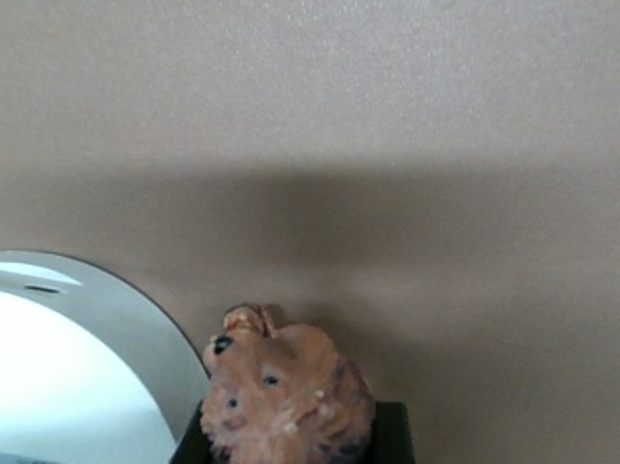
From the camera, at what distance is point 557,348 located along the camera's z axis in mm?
198

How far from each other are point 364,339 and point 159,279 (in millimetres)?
62

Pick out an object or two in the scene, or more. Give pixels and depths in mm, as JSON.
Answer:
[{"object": "lion statue", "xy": [287, 420], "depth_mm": 133}]

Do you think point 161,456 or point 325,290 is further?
point 325,290

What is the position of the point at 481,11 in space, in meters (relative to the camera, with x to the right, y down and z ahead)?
(0.047, -0.061, 0.182)

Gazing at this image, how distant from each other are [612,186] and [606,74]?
31 millimetres

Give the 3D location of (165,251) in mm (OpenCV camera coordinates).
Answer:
(-42, 5, 201)

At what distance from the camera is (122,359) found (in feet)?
0.562

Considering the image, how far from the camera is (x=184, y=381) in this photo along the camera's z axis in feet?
0.622

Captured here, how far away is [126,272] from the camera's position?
20.3 centimetres

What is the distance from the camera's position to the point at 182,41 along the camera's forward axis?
0.621ft

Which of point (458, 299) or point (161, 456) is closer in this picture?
point (161, 456)

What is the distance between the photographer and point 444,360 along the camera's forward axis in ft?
0.661

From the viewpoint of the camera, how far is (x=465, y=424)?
0.671ft

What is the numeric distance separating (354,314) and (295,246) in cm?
2.6

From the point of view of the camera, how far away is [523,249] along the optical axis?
0.635 ft

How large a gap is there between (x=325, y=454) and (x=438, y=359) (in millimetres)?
75
